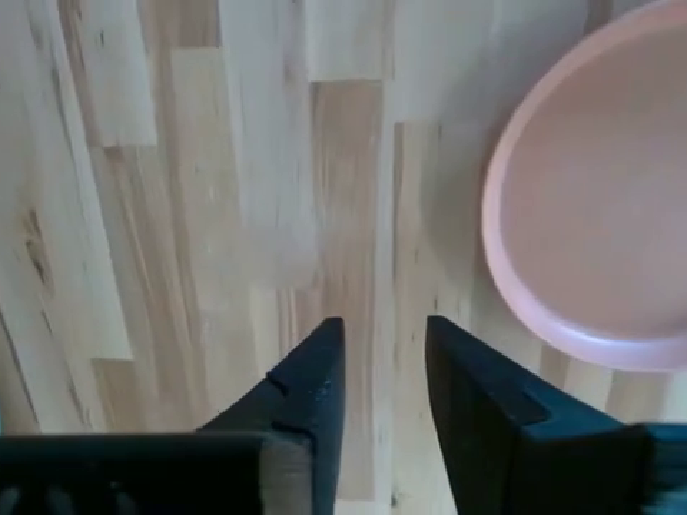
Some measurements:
Question: Left or right: which way must the jaws travel to line up with the pale peach plate at (637, 198)?
a) right
b) left
Answer: a

Question: Would the gripper still be short of the pale peach plate at (637, 198) after advancing 4.3 inches in the direction it points?
a) No
b) Yes
Answer: b

